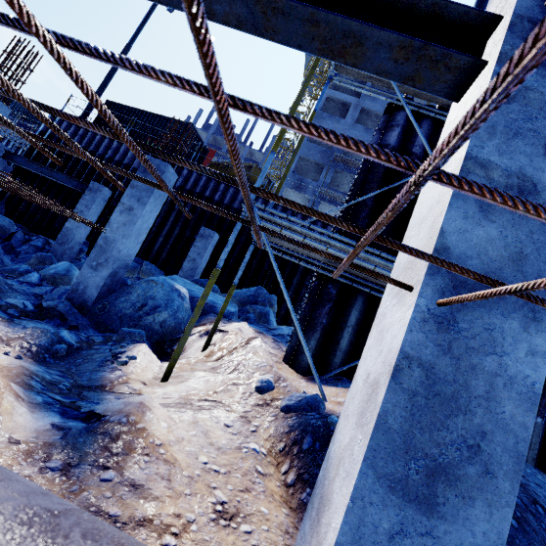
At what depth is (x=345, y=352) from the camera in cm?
573

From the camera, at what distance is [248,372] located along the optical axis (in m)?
4.20

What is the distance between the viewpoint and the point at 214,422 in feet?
9.82

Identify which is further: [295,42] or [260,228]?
[295,42]

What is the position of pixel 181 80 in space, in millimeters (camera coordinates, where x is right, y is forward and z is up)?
(-215, 722, 453)

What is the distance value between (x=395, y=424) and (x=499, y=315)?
67cm

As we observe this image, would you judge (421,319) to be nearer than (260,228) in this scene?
Yes

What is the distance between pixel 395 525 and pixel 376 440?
311 mm

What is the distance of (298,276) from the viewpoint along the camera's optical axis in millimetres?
14088

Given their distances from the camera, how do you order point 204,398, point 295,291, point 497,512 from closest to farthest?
point 497,512, point 204,398, point 295,291

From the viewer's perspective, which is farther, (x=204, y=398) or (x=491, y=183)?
(x=204, y=398)

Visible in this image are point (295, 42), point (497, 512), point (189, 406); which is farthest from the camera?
point (189, 406)

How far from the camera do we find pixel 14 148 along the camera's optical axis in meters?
27.0

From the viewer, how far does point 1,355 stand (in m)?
3.33

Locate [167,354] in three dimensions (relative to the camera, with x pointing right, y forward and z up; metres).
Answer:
(-1.95, 5.90, -1.51)

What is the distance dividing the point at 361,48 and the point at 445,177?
1890mm

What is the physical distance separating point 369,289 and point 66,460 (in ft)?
16.3

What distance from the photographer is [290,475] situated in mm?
2730

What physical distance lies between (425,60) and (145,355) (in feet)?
15.0

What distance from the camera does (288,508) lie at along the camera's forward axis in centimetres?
247

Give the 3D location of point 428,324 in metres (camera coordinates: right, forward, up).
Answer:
(0.70, 1.41, -0.23)

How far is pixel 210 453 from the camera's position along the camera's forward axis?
251 cm

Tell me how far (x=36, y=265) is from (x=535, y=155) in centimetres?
1334
